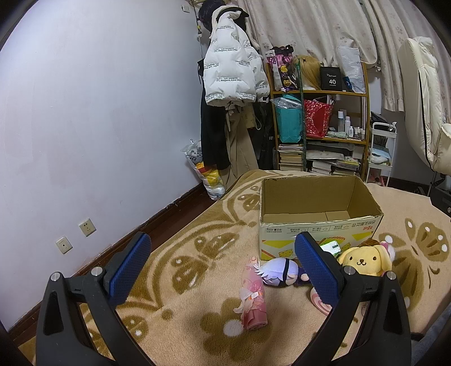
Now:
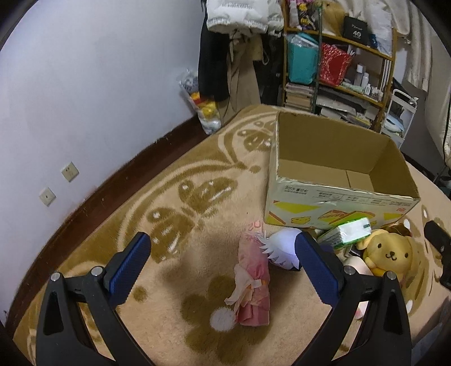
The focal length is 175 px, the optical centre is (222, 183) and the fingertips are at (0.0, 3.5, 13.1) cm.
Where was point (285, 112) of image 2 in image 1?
[268, 178]
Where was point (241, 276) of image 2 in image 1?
[244, 292]
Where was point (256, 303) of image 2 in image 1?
[256, 307]
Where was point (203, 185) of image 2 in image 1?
[213, 239]
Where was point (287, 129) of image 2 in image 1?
[270, 191]
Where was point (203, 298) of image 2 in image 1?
[217, 314]
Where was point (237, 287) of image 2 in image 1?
[241, 301]
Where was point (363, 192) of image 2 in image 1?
[323, 223]
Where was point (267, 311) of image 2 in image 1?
[264, 313]
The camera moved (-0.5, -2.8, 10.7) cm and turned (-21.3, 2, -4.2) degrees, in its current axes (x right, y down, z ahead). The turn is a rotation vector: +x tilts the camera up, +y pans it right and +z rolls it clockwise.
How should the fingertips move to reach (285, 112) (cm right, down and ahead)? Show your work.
In image 1: (268, 178)
Lens distortion: too large to triangulate
Depth by eye: about 24.2 cm
Right of the camera: about 9.7 cm
Down from the camera: about -11.1 cm
Offset = (right, down, depth) - fingertips = (9.7, -11.1, 24.2) - (0.0, 3.5, 13.1) = (9.7, -14.6, 11.1) cm
Is that point where the fingertips would close? no
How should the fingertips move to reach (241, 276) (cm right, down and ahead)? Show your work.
In image 1: (244, 292)
Lens distortion: too large to triangulate
Depth by eye: about 17.6 cm
Right of the camera: about 2.1 cm
Down from the camera: about 10.4 cm
Offset = (right, down, depth) - fingertips = (2.1, 10.4, 17.6) - (0.0, 3.5, 13.1) = (2.1, 6.9, 4.5) cm
Is that point where the fingertips would close? no
